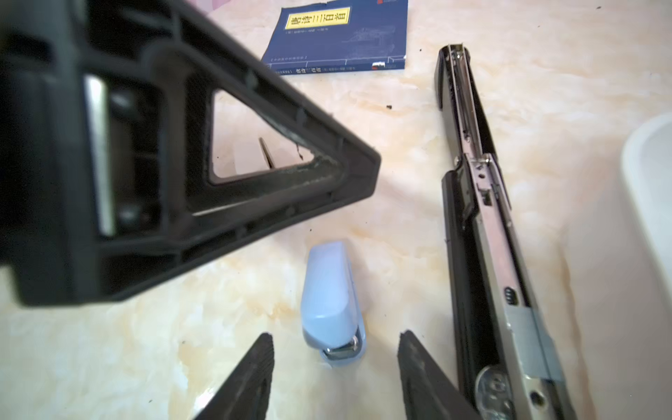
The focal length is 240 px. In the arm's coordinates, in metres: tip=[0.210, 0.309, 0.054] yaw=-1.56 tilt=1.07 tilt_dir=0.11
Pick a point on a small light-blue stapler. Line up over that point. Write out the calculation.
Small light-blue stapler: pixel (329, 298)
Spot straight below the gripper: (335, 347)
Gap right in the image: about -0.002 m
Gap up in the image: about 0.017 m
Image right, in the arm's axes = (cos(yaw), sin(yaw)) = (cos(-1.56), sin(-1.56)) = (0.011, -1.000)
Image up, in the arm's axes = (-sin(yaw), cos(yaw)) = (1.000, 0.011)
Move = gap right * image right + gap up * image up = -0.002 * (0.011, -1.000) + 0.017 * (1.000, 0.011) = (0.017, 0.002) m
Target = tip + move = (0.210, 0.309) + (0.017, 0.002) = (0.227, 0.311) m
Distance to move = sqrt(0.017^2 + 0.002^2) = 0.017 m
Lined up to begin with (within 0.02 m)? 0.017 < 0.02, so yes
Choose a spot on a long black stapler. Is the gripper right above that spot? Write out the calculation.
Long black stapler: pixel (473, 203)
Spot straight below the gripper: (335, 347)
Gap right in the image: about 0.081 m
Gap up in the image: about 0.069 m
Image right, in the arm's axes = (cos(yaw), sin(yaw)) = (cos(-1.56), sin(-1.56)) = (0.011, -1.000)
Image up, in the arm's axes = (-sin(yaw), cos(yaw)) = (1.000, 0.011)
Move = gap right * image right + gap up * image up = 0.081 * (0.011, -1.000) + 0.069 * (1.000, 0.011) = (0.070, -0.080) m
Target = tip + move = (0.210, 0.309) + (0.070, -0.080) = (0.280, 0.229) m
Distance to move = sqrt(0.070^2 + (-0.080)^2) = 0.106 m
Lined up (within 0.02 m)? 0.106 >= 0.02, so no
